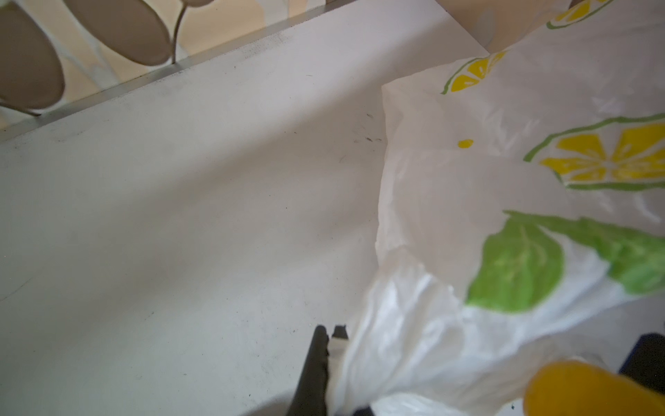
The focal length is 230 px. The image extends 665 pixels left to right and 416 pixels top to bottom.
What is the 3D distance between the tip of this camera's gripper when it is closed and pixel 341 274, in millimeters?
163

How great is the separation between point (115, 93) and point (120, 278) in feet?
0.714

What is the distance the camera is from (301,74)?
339 mm

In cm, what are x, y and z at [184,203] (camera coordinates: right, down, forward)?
(-16.0, -0.4, 25.2)

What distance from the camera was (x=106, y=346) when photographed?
0.663 feet

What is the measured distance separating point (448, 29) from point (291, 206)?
17.23 inches

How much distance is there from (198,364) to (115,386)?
6.4 cm

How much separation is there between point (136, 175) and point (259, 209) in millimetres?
137

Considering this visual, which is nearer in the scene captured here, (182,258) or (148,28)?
(182,258)

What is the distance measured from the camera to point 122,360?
20.1cm

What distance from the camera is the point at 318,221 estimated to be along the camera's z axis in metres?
0.270

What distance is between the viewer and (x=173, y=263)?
0.758ft

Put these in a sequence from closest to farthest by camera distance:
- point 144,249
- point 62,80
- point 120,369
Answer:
point 120,369 → point 144,249 → point 62,80

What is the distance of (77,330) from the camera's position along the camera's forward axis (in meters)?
0.202

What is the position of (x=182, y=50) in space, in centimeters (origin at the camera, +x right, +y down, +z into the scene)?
(-20.6, -20.3, 31.9)

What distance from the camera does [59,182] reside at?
0.238 meters

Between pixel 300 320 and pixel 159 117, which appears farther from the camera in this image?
pixel 159 117

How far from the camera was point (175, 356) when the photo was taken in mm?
208

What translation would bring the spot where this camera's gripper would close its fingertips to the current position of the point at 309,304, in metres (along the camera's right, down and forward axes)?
(-0.023, 0.043, 0.146)

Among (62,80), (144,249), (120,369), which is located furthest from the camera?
(62,80)

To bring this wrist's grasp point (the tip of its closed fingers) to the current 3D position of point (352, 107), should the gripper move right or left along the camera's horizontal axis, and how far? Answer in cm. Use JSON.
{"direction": "right", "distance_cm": 3.0}

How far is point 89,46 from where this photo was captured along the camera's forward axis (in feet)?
0.840

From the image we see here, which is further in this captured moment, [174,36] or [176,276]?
[174,36]

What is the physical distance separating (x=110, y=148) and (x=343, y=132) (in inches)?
10.64

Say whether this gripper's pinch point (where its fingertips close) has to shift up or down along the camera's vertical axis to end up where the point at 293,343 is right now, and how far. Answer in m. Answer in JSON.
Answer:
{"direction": "down", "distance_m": 0.073}

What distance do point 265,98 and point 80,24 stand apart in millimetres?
190

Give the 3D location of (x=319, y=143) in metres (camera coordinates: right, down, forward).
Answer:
(-0.016, -0.079, 0.305)
